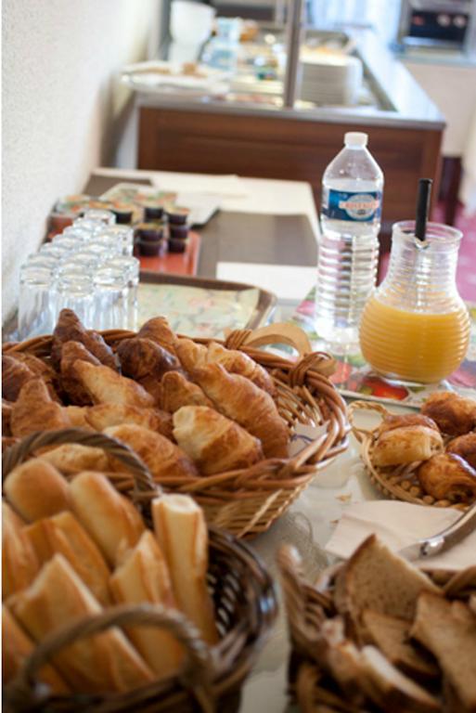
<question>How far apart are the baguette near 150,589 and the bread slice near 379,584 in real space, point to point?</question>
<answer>0.2 meters</answer>
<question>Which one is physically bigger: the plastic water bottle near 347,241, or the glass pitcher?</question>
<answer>the plastic water bottle</answer>
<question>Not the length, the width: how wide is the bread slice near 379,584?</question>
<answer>0.1 meters</answer>
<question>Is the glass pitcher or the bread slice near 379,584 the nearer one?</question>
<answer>the bread slice</answer>
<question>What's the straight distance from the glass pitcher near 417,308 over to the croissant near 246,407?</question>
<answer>0.5 meters</answer>
